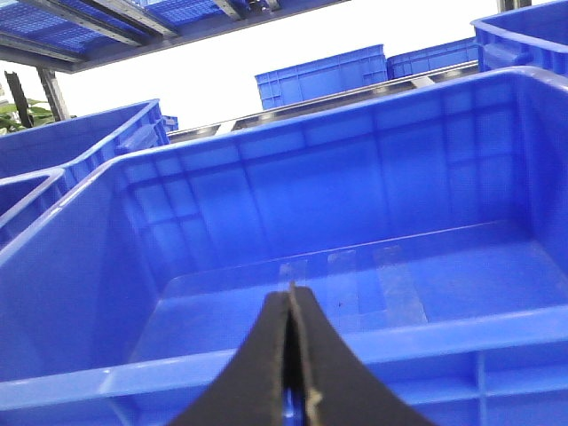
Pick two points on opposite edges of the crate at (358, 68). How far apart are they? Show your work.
Actual size ≈ 37.4 cm
Opposite edges: (260, 93), (385, 61)
Size in pixels = √((385 - 260)² + (93 - 61)²) = 129 px
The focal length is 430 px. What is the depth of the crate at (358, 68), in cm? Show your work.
Distance = focal length × actual size / size in pixels = 430 × 37.4 / 129 = 124.7 cm
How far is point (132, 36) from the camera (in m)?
1.672
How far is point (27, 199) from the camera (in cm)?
40.3
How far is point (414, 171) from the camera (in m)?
0.434
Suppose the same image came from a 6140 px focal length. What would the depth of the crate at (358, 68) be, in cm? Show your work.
Distance = focal length × actual size / size in pixels = 6140 × 37.4 / 129 = 1780.1 cm
